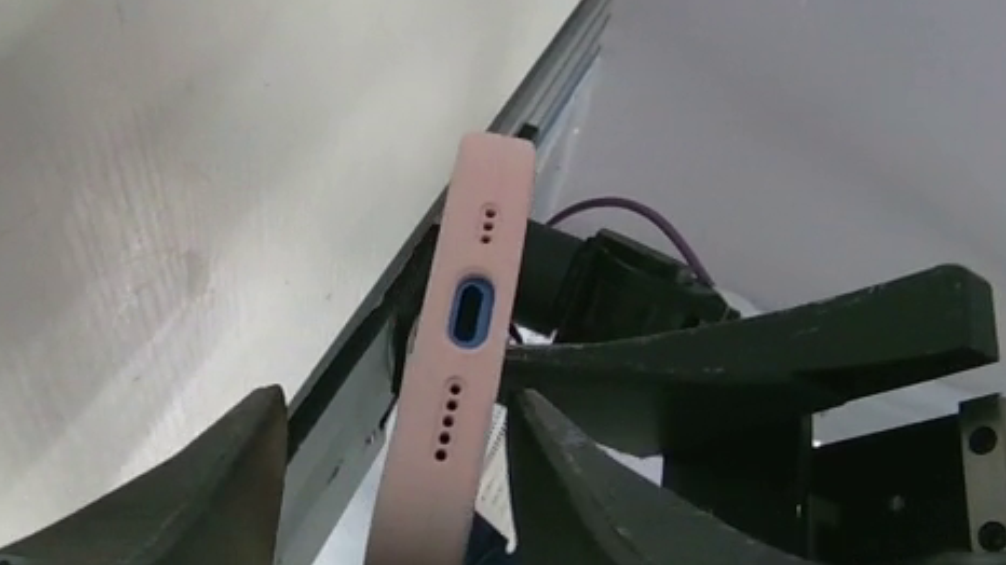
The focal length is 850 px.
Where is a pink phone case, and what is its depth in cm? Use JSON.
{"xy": [424, 514], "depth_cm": 11.0}
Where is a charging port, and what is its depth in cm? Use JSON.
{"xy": [471, 313], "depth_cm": 12.4}
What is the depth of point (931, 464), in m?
0.192
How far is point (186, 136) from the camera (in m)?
0.191
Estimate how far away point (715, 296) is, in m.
0.443
